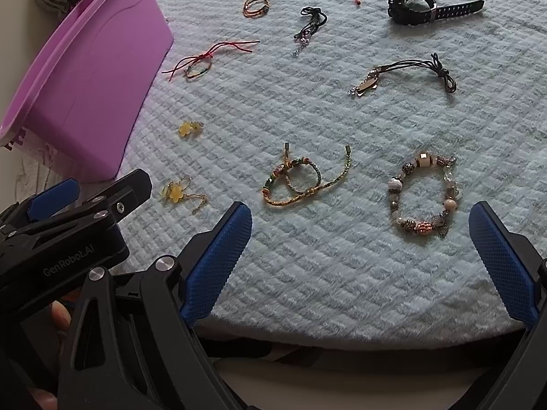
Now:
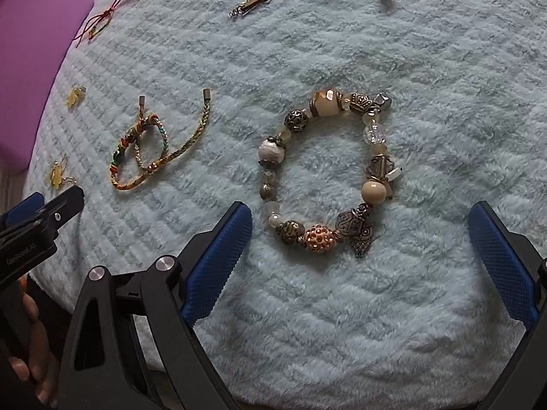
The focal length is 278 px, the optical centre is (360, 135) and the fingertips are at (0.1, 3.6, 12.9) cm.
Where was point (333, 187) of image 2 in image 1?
[428, 203]
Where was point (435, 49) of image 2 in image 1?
[478, 130]
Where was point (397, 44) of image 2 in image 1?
[458, 127]
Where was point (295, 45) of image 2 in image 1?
[400, 123]
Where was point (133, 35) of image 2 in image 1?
[252, 89]
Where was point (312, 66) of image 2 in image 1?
[413, 138]
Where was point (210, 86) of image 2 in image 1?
[347, 143]
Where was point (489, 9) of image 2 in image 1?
[509, 101]
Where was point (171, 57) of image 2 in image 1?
[304, 117]
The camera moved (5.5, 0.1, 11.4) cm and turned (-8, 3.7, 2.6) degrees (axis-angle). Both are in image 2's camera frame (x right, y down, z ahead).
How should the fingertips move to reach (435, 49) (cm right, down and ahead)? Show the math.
In image 1: (478, 130)
Lens distortion: too large to triangulate
Depth by eye: about 13.7 cm
Right of the camera: about 4.0 cm
Down from the camera: about -4.5 cm
Offset = (right, down, depth) - fingertips = (4.0, -4.5, 13.7) - (0.1, 3.6, 12.9) = (3.9, -8.1, 0.8) cm
Between the fingers? no
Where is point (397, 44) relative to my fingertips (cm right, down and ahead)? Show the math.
In image 1: (458, 127)
Lens distortion: too large to triangulate
Depth by eye: about 13.9 cm
Right of the camera: about 2.0 cm
Down from the camera: about -4.7 cm
Offset = (right, down, depth) - fingertips = (2.0, -4.7, 13.9) - (0.1, 3.6, 12.9) = (1.9, -8.3, 1.0) cm
Between the fingers? no
